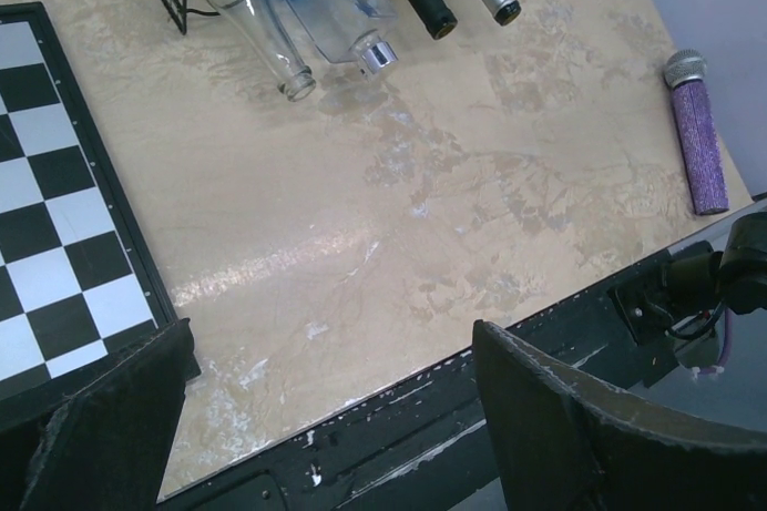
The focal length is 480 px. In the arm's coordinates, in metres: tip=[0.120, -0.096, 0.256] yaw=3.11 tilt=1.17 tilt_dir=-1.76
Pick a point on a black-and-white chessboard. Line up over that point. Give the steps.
Black-and-white chessboard: at (22, 292)
Spot straight below the gripper: (232, 367)
Gap right in the image ≈ -0.144 m
Gap up in the image ≈ 0.043 m
Image right, in the arm's axes = (cos(yaw), sin(yaw)) = (cos(3.11), sin(3.11)) = (-1.000, 0.032)
Image up, in the arm's axes = (-sin(yaw), cos(yaw)) = (-0.032, -1.000)
Move = gap right × image right + gap up × image up = -0.144 × (-1.000, 0.032) + 0.043 × (-0.032, -1.000) = (0.143, -0.048) m
New position = tip + move = (0.120, -0.096) + (0.143, -0.048) = (0.263, -0.144) m
Length of the move = √(0.143² + (-0.048)²) = 0.151 m
Lined up already (within 0.02 m)? 0.151 ≥ 0.02, so no
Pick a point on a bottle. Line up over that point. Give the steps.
Bottle: at (241, 1)
Spot straight below the gripper: (232, 367)
Gap right in the image ≈ -0.024 m
Gap up in the image ≈ 0.300 m
Image right, in the arm's axes = (cos(yaw), sin(yaw)) = (cos(3.11), sin(3.11)) = (-1.000, 0.032)
Image up, in the arm's axes = (-sin(yaw), cos(yaw)) = (-0.032, -1.000)
Move = gap right × image right + gap up × image up = -0.024 × (-1.000, 0.032) + 0.300 × (-0.032, -1.000) = (0.014, -0.301) m
New position = tip + move = (0.120, -0.096) + (0.014, -0.301) = (0.134, -0.397) m
Length of the move = √(0.014² + (-0.301)²) = 0.301 m
Lined up already (within 0.02 m)? 0.301 ≥ 0.02, so no
